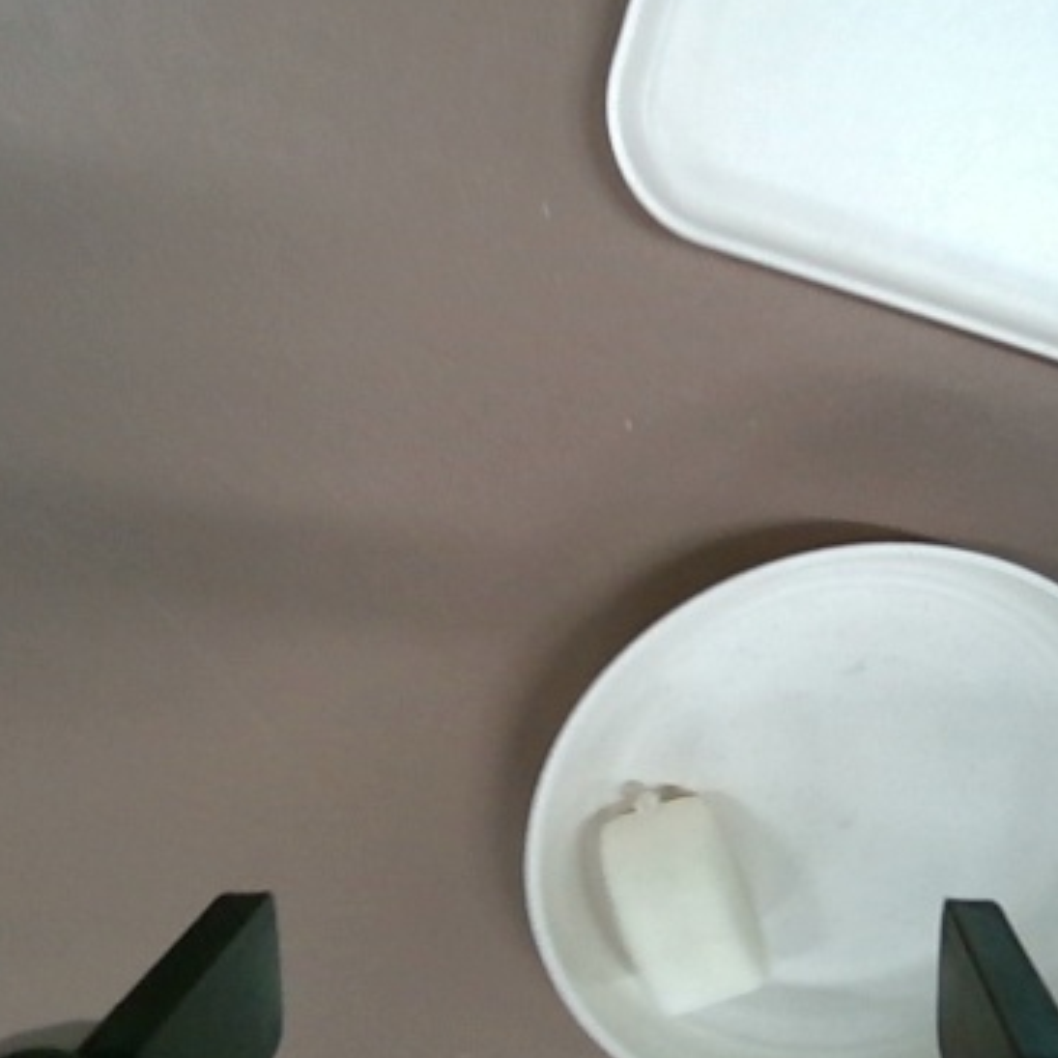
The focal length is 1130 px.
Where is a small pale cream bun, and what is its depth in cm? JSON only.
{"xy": [685, 900], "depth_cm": 31.4}
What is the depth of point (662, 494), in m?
0.316
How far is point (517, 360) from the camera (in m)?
0.301
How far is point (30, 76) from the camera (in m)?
0.272
